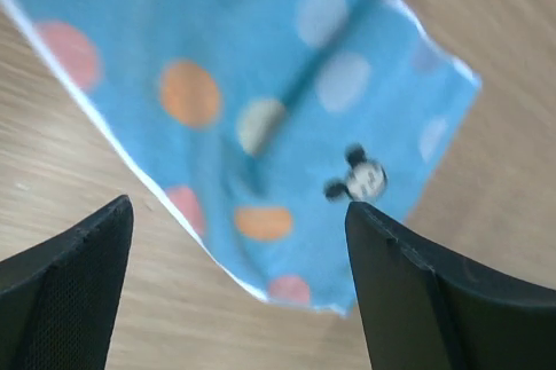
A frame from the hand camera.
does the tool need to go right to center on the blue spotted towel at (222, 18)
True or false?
False

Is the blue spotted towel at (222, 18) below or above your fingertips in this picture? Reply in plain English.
The blue spotted towel at (222, 18) appears above the fingertips in the picture.

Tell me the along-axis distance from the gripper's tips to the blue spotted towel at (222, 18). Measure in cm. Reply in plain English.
In the pointing direction, the distance still to close between the jaws and the blue spotted towel at (222, 18) is 17.3 cm.

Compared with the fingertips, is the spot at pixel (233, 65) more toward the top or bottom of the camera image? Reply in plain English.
The spot at pixel (233, 65) is closer to the top edge than the fingertips.

